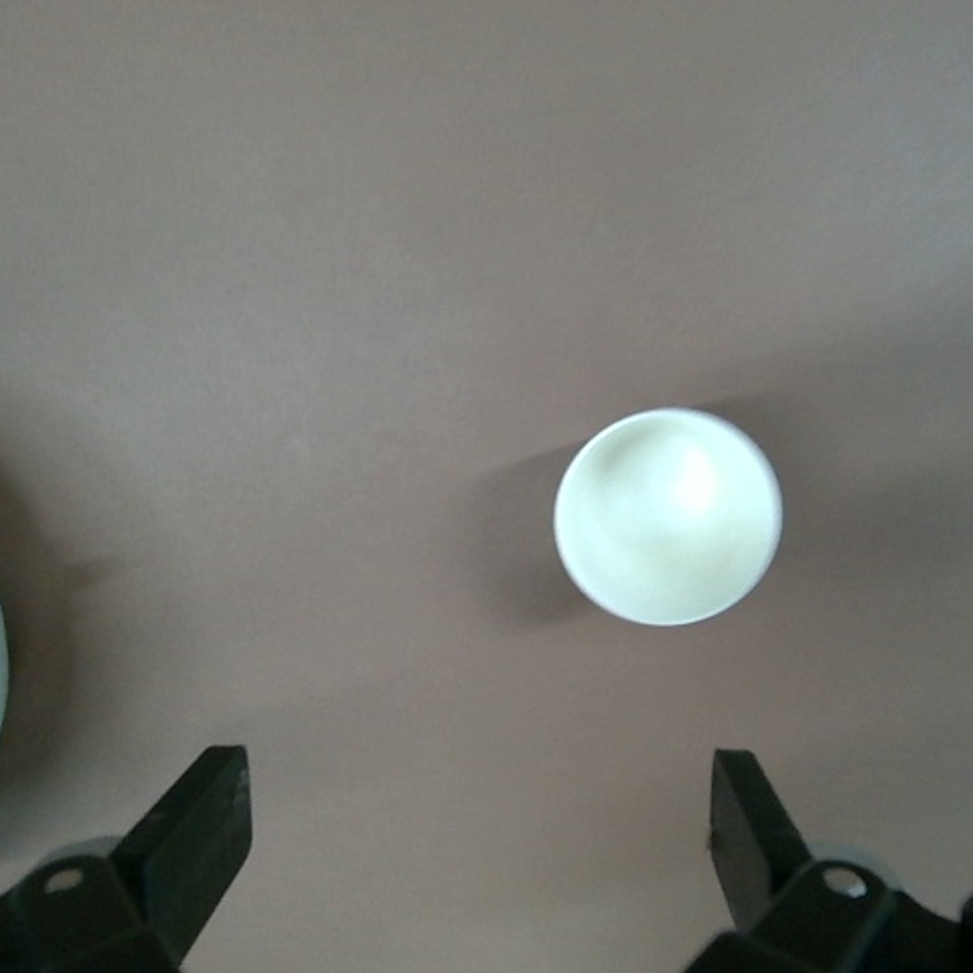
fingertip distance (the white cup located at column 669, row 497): 21 centimetres
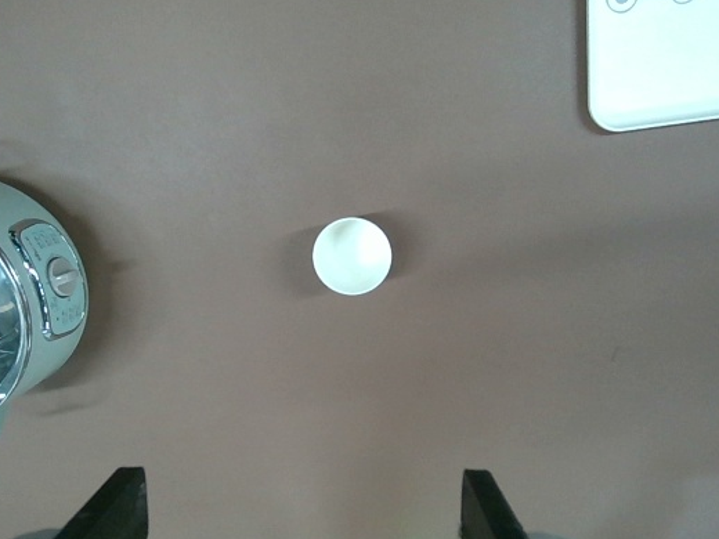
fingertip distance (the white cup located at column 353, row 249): 44 centimetres
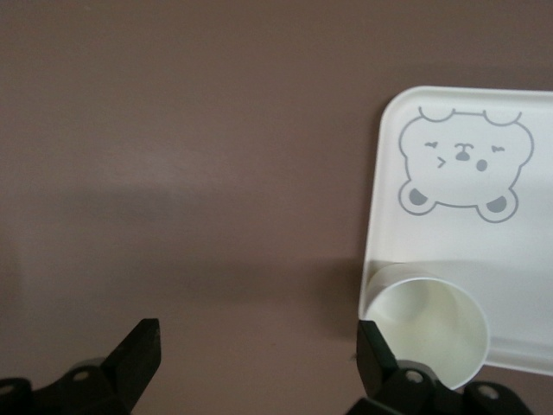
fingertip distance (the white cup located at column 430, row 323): 19 centimetres
